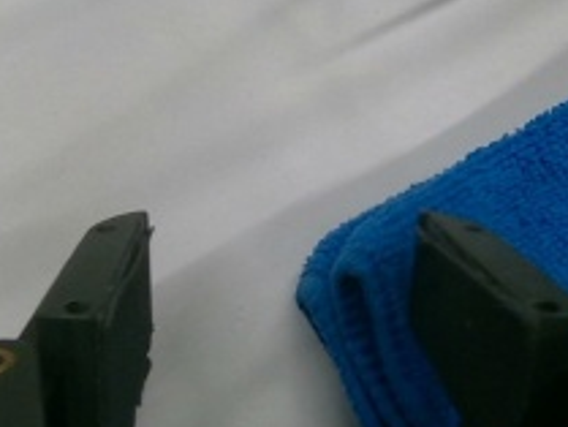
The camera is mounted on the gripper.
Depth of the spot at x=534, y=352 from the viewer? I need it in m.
It's about 0.071 m away.
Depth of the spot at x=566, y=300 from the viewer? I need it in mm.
Roughly 75 mm.
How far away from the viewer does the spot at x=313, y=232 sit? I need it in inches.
The spot at x=313, y=232 sits about 5.3 in away.
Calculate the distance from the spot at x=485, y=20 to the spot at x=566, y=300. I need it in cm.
Around 11.3 cm, point to point.
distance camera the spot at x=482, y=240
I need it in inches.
That's 3.5 in.
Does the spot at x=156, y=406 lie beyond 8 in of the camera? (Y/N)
N
